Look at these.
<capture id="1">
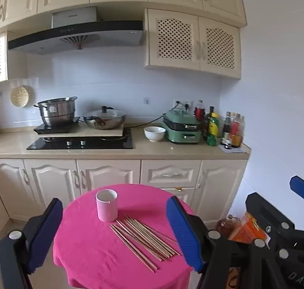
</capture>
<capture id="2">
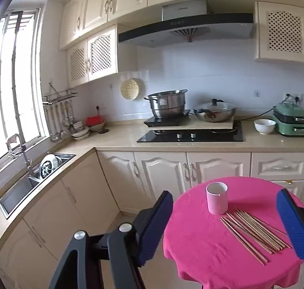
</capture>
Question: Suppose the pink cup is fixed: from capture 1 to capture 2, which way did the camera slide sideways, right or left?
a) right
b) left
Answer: b)

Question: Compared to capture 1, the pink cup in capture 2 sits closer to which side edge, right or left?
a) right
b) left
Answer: a)

